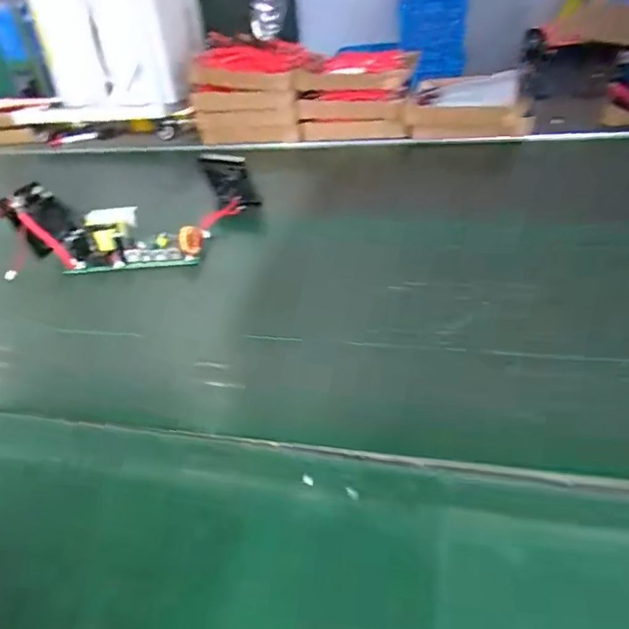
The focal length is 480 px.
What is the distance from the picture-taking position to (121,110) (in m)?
1.203

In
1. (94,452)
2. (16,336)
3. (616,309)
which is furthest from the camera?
(16,336)

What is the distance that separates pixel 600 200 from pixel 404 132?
44.7 centimetres

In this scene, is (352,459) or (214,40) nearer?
(352,459)

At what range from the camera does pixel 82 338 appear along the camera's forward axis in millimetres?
2047

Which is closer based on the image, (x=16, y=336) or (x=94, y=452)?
(x=94, y=452)

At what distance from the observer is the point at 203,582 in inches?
12.32

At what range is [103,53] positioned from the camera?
3.864 ft

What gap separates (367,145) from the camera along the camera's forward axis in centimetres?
103.1

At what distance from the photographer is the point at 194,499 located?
345mm

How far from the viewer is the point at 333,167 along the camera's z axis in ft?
3.575

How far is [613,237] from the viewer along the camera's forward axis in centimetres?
108.2

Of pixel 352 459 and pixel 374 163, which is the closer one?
pixel 352 459

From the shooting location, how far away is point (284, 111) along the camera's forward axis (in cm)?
102.7

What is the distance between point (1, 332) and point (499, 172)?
2.238 m

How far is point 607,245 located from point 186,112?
1.011 m

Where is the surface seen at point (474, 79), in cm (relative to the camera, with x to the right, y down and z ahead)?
(33.7, -49.5, 101.5)

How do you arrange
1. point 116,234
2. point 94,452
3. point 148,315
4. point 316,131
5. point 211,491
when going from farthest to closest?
point 148,315 > point 316,131 > point 116,234 > point 94,452 > point 211,491

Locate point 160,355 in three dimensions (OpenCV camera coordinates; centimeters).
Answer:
(-71.0, 18.8, 221.2)

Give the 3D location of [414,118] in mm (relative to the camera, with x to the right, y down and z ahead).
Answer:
(191, -375, 922)

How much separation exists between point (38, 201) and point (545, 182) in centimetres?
95.0

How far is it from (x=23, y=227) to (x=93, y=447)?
42.3 centimetres

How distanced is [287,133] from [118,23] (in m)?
0.499
